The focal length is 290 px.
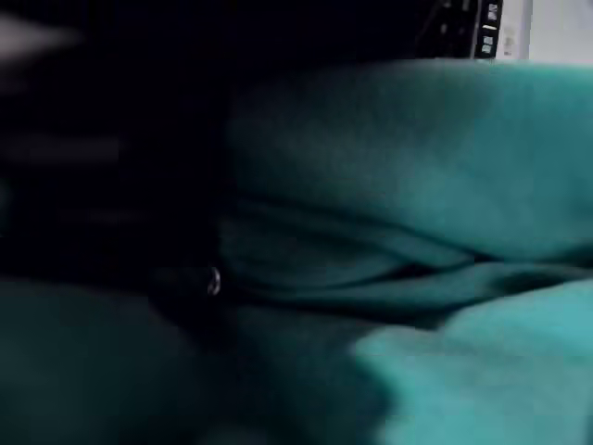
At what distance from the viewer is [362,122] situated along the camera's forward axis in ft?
0.252

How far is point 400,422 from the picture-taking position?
5.4 centimetres

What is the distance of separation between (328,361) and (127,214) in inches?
2.53

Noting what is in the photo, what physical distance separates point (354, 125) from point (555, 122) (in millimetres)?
47

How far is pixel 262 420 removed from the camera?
2.26 inches

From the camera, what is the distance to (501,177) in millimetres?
74

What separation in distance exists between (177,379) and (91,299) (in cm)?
2.5

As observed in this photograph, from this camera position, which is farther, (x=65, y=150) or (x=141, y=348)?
(x=65, y=150)

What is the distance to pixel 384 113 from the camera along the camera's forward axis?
0.076m

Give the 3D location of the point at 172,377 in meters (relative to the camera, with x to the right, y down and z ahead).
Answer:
(-0.024, 0.029, 0.060)

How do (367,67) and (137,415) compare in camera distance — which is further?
(367,67)

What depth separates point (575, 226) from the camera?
7.2 centimetres

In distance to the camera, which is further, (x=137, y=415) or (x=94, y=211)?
(x=94, y=211)

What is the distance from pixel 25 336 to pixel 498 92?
0.113 metres

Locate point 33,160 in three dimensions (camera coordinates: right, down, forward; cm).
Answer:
(-7.8, -2.4, 8.9)

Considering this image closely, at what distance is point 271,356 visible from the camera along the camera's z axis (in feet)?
0.222

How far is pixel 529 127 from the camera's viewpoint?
2.77 inches

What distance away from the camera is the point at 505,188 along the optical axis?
0.073 m

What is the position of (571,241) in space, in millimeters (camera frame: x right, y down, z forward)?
(70, 1, 72)

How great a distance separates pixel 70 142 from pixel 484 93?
0.377ft
